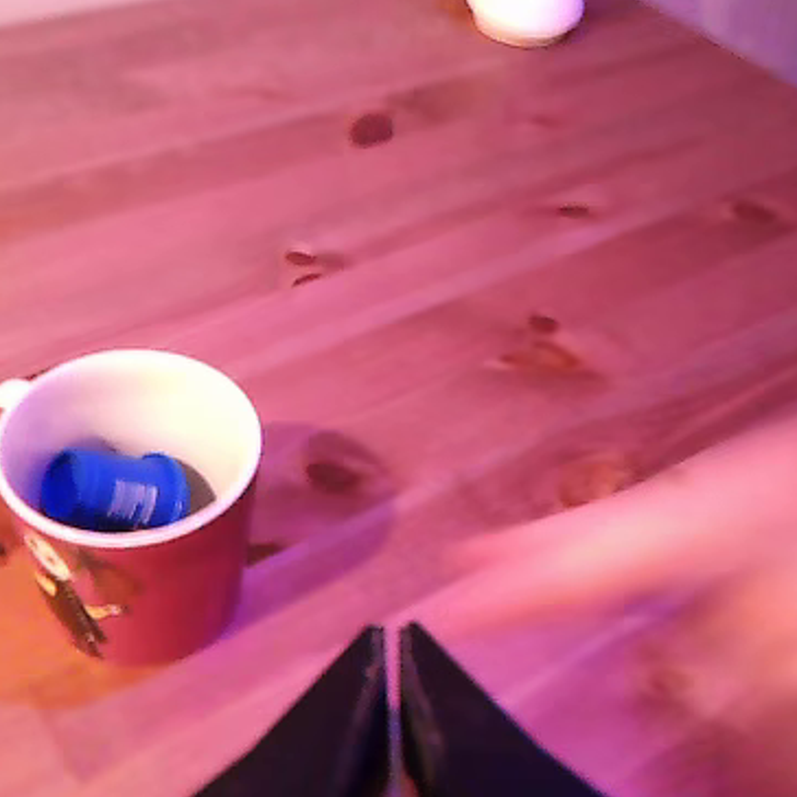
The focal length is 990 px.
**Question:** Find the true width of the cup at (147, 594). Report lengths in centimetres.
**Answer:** 7.3 cm.

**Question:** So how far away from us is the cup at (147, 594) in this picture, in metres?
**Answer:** 0.305 m.

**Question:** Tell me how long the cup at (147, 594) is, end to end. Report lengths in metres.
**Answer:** 0.107 m.

